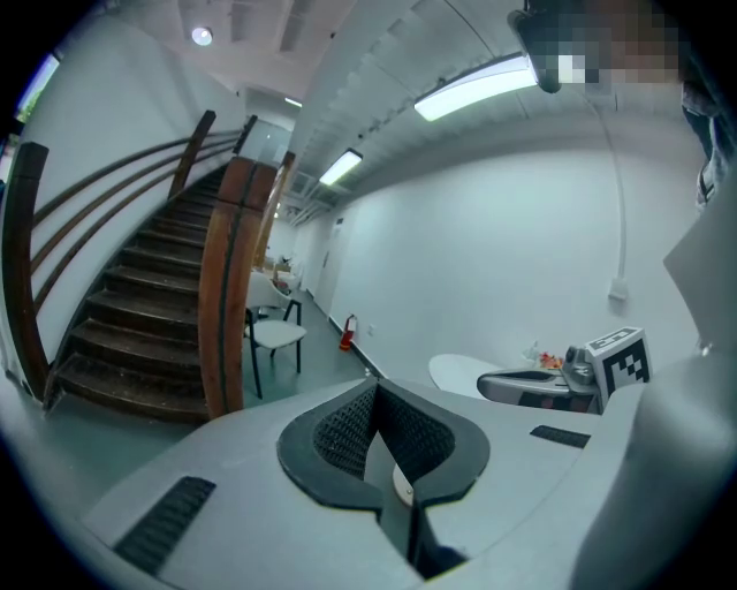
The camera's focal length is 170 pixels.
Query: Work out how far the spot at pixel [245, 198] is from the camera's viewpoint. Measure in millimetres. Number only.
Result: 407
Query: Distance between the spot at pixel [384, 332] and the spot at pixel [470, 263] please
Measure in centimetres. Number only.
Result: 102.6
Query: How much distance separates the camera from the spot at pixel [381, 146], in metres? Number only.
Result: 1.876
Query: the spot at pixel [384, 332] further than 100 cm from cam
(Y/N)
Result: Y
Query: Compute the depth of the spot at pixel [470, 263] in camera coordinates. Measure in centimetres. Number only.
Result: 109.7
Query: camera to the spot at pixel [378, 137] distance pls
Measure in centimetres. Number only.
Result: 169.6
